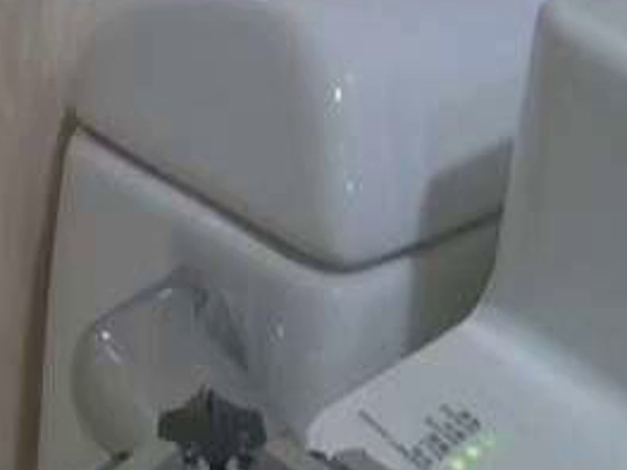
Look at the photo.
Seen from the camera, of the spot at pixel (449, 51) and the chrome flush handle located at (125, 339) the further one is the spot at pixel (449, 51).
The camera is separated from the spot at pixel (201, 220) by 0.282 m.
Along the camera's viewing axis, the spot at pixel (432, 304) is 0.282 m out.
The camera sees the spot at pixel (292, 282) at a depth of 0.257 m.
